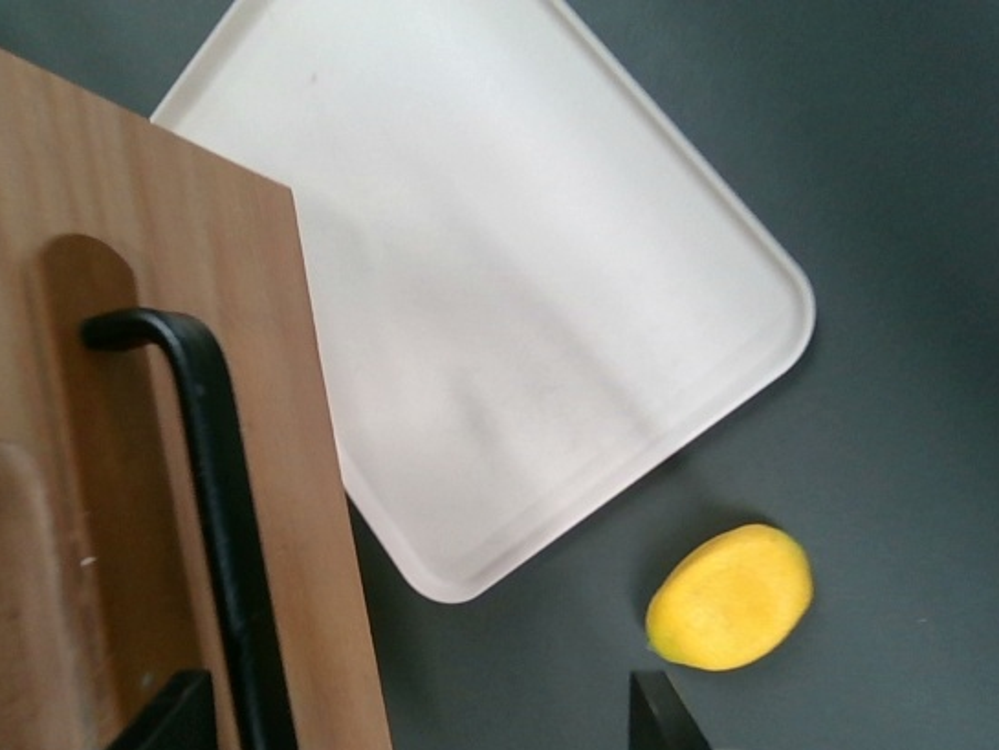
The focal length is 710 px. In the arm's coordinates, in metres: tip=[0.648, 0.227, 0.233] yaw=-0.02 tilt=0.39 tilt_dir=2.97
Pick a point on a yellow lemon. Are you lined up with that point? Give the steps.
Yellow lemon: at (730, 596)
Where the gripper would land: (618, 506)
Gap right in the picture ≈ 0.059 m
Gap up in the picture ≈ -0.034 m
Picture right, in the arm's axes = (cos(yaw), sin(yaw)) = (cos(-0.02), sin(-0.02)) = (1.000, -0.020)
Picture up, in the arm's axes = (-sin(yaw), cos(yaw)) = (0.020, 1.000)
Move = gap right × picture right + gap up × picture up = 0.059 × (1.000, -0.020) + (-0.034) × (0.020, 1.000) = (0.058, -0.035) m
Target = tip + move = (0.648, 0.227) + (0.058, -0.035) = (0.706, 0.192) m
Distance to move = √(0.058² + (-0.035)²) = 0.068 m
Lined up (within 0.02 m)? 0.068 ≥ 0.02, so no
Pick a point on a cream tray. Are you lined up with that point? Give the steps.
Cream tray: at (508, 275)
Where the gripper would land: (618, 506)
Gap right in the picture ≈ -0.060 m
Gap up in the picture ≈ 0.127 m
Picture right, in the arm's axes = (cos(yaw), sin(yaw)) = (cos(-0.02), sin(-0.02)) = (1.000, -0.020)
Picture up, in the arm's axes = (-sin(yaw), cos(yaw)) = (0.020, 1.000)
Move = gap right × picture right + gap up × picture up = -0.060 × (1.000, -0.020) + 0.127 × (0.020, 1.000) = (-0.057, 0.128) m
Target = tip + move = (0.648, 0.227) + (-0.057, 0.128) = (0.591, 0.355) m
Distance to move = √((-0.057)² + 0.128²) = 0.140 m
Lined up (within 0.02 m)? 0.140 ≥ 0.02, so no
